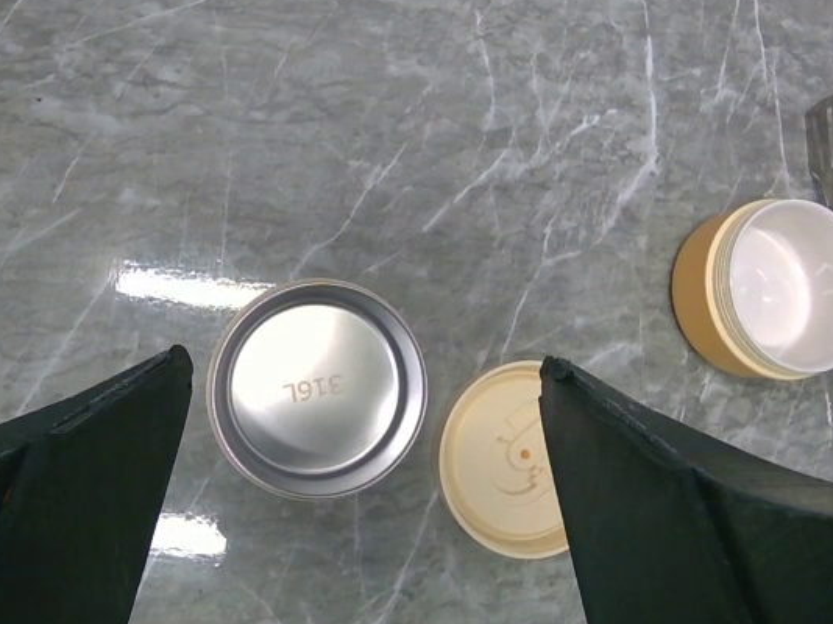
grip width for the steel bowl at pixel (x=319, y=382) ... 11 cm
